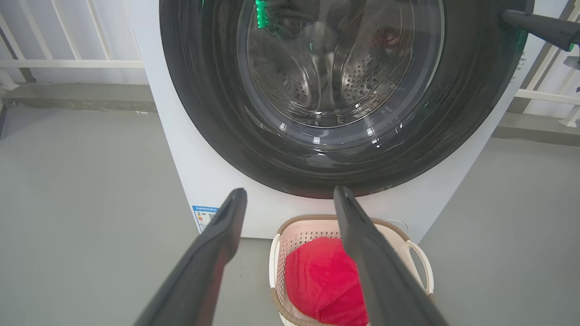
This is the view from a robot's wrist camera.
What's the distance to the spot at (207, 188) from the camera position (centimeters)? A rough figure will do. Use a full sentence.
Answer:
The distance from the camera to the spot at (207, 188) is 49 centimeters.
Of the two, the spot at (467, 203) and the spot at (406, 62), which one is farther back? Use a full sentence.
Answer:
Between the spot at (406, 62) and the spot at (467, 203), the one that lies farther from the camera is the spot at (467, 203).
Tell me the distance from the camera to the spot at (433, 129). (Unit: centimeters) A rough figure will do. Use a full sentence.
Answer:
The range from the camera to the spot at (433, 129) is 36 centimeters.
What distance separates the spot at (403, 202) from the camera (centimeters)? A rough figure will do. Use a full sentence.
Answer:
The estimated depth of the spot at (403, 202) from the camera is 46 centimeters.
